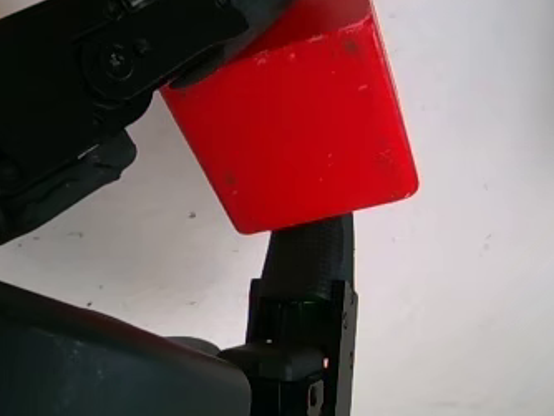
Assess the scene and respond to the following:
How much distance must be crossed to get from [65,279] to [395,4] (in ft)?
0.544

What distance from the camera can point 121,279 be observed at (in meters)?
0.267

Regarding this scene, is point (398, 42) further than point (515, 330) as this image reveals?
No

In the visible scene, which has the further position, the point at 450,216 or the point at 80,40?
the point at 450,216

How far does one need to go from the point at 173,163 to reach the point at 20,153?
162mm

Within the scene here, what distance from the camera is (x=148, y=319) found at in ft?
0.953

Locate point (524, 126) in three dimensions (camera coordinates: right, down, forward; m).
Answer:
(0.127, -0.042, 0.353)

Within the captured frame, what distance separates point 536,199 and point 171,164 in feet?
0.832

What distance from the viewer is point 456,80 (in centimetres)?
30.1

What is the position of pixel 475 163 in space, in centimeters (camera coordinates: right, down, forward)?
(10.1, -2.3, 35.1)

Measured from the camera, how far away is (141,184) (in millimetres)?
241

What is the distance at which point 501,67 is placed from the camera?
31.1 cm

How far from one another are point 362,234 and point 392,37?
0.109m

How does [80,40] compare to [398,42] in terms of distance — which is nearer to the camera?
[80,40]

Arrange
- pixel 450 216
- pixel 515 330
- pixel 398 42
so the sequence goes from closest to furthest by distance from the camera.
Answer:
pixel 398 42, pixel 450 216, pixel 515 330

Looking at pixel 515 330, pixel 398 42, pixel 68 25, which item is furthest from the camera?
pixel 515 330

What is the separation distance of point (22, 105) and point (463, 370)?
0.491 m

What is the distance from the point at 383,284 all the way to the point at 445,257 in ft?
0.145

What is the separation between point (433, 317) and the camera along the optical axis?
434mm

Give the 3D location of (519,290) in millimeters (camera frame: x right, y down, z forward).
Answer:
(168, 58, 476)

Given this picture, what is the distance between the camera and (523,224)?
41.8 centimetres

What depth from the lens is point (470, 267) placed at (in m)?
0.418

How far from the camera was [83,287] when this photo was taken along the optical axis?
0.259 meters
